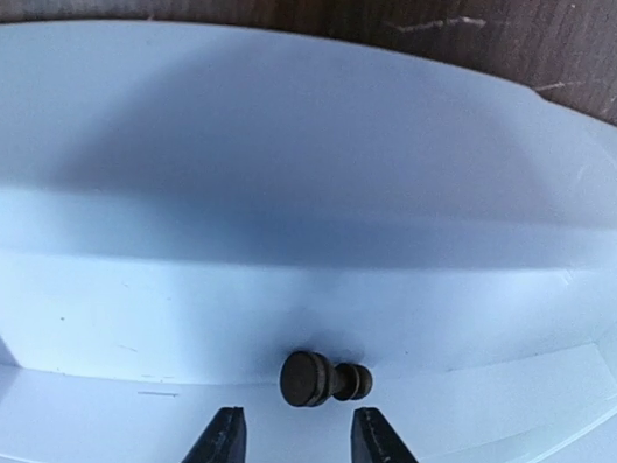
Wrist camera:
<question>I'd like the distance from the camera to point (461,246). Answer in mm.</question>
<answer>87 millimeters.</answer>
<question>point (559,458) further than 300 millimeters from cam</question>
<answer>Yep.</answer>
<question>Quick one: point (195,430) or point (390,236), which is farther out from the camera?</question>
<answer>Point (195,430).</answer>
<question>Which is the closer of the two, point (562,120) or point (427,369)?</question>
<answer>Point (562,120).</answer>
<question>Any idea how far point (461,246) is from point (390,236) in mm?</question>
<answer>20 millimeters.</answer>
